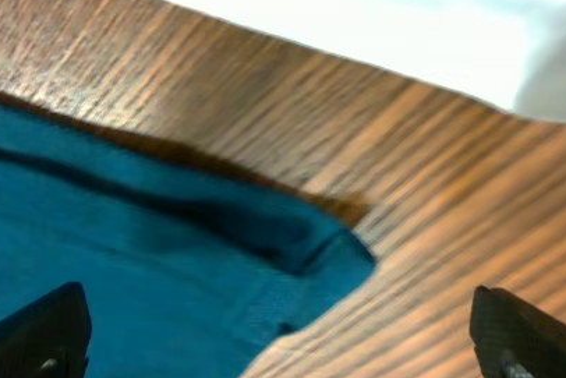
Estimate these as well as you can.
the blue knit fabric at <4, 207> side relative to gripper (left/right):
left
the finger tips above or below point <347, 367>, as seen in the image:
above
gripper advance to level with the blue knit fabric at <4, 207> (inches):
0.9
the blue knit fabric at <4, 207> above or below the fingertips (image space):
above
